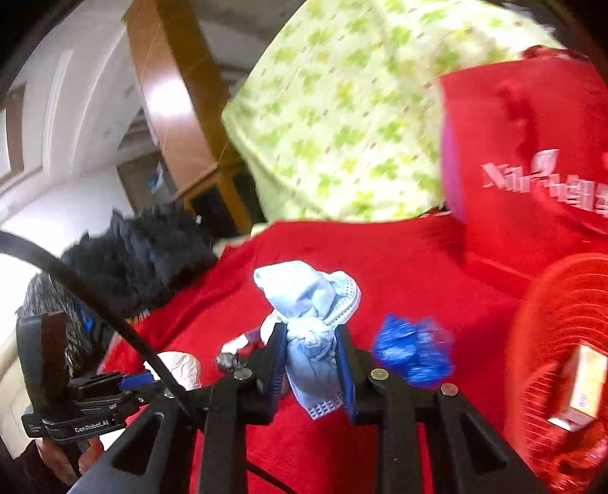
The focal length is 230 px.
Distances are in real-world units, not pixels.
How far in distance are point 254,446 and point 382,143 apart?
3.285 ft

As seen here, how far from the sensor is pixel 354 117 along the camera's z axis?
2.656 ft

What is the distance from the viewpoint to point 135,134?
2.564 metres

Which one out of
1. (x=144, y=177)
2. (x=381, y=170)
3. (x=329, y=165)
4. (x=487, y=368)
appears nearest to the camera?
(x=487, y=368)

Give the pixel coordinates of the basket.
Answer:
[562,342]

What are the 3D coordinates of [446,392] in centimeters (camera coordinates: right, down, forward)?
(4.8, 4.4, 6.2)

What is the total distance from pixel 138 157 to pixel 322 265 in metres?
3.994

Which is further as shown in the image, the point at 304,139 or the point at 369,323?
the point at 304,139

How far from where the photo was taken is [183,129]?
93.2cm

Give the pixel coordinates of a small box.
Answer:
[581,391]

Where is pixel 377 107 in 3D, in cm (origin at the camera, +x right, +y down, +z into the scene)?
(27.6, -64.5, 74.9)

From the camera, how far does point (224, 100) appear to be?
3.397ft

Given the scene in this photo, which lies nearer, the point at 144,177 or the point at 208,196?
the point at 208,196

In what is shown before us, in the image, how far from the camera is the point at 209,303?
68.2 cm

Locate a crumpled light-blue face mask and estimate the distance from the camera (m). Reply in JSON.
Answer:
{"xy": [308, 300], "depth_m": 0.120}

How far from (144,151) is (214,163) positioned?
3311 millimetres

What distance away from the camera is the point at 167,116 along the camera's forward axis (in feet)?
2.990

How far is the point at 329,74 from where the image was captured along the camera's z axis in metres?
0.745

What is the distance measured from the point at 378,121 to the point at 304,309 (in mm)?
940

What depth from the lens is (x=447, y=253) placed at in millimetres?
428
